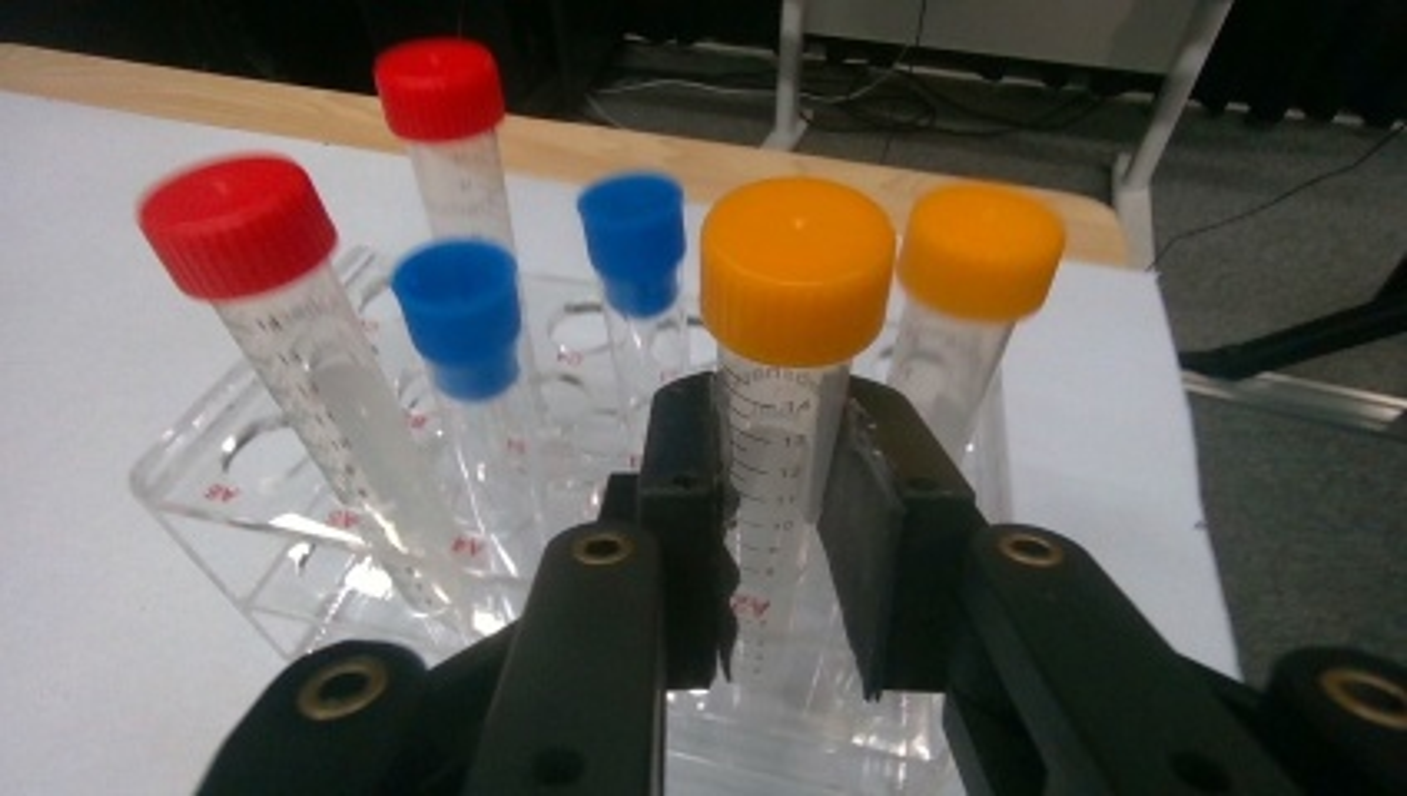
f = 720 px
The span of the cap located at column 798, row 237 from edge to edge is 1.6cm.
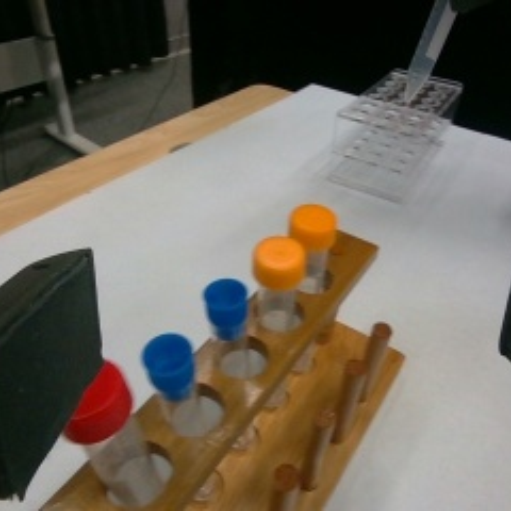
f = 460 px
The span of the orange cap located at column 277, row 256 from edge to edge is 2.0cm.
